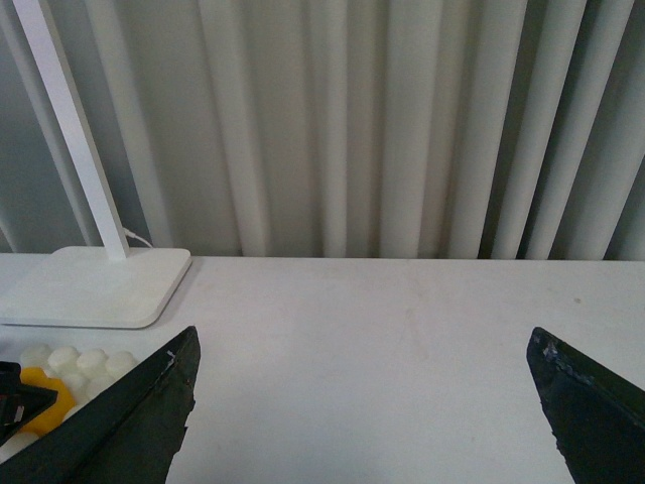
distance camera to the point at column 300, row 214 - 64.2 cm
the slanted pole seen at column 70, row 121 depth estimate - 46.3 cm
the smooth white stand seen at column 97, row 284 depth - 51.9 cm
